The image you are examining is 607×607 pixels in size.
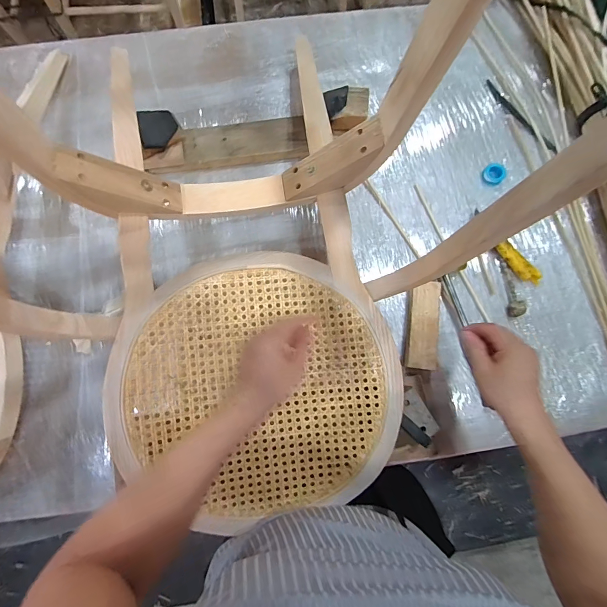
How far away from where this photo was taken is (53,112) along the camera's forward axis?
0.730m

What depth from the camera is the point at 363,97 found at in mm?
663

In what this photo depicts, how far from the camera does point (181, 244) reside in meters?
0.693

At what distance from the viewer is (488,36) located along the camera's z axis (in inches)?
32.85

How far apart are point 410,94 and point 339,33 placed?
57.2cm

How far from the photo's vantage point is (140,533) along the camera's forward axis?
1.092 feet

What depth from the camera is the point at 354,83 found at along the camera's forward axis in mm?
781

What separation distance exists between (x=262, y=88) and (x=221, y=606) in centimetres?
87.8

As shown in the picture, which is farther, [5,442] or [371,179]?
[371,179]

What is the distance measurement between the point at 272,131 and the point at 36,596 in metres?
0.775

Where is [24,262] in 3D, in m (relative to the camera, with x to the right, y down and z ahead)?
(-0.552, -0.081, 0.674)

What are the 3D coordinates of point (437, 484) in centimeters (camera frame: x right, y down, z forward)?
(50.1, 67.6, 133.8)

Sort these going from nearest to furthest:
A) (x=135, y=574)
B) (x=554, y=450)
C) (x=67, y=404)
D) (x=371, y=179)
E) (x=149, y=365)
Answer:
1. (x=135, y=574)
2. (x=554, y=450)
3. (x=149, y=365)
4. (x=67, y=404)
5. (x=371, y=179)

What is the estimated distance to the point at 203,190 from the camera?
0.588 metres

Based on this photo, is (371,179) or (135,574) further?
(371,179)

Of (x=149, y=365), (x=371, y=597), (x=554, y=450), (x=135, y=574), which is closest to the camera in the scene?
(x=371, y=597)

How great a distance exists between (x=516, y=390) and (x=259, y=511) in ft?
1.377

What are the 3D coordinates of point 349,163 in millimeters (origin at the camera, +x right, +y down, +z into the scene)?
(68, -210, 525)

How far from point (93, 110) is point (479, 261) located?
0.887 metres

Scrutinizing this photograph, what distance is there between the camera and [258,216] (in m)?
0.699

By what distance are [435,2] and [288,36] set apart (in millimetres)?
607

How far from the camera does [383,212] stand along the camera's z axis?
2.343 feet

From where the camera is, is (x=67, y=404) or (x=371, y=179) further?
(x=371, y=179)
